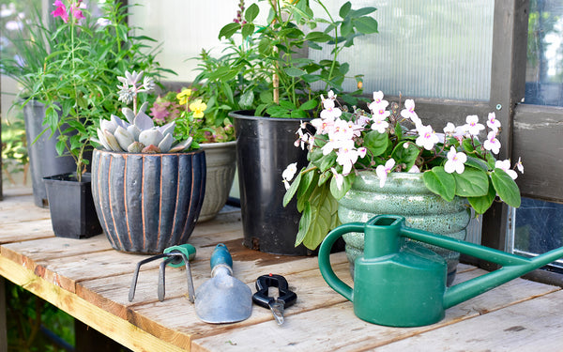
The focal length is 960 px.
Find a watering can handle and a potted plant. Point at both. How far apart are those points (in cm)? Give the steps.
Watering can handle: at (327, 258), depth ~ 137.2 cm
Potted plant: at (397, 172), depth ~ 140.2 cm
Gap across the image ~ 16.2 cm
Depth gap = 140.2 - 137.2 = 3.0 cm
Distance = sqrt(gap across the image**2 + depth gap**2) = sqrt(16.2**2 + 3.0**2) = 16.5 cm
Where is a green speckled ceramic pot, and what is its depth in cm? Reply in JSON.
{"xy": [405, 206], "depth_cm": 139.5}
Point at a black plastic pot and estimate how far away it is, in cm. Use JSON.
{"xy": [266, 182], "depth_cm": 165.4}
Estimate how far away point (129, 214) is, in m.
1.618
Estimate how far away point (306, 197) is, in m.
1.534
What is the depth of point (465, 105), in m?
1.607
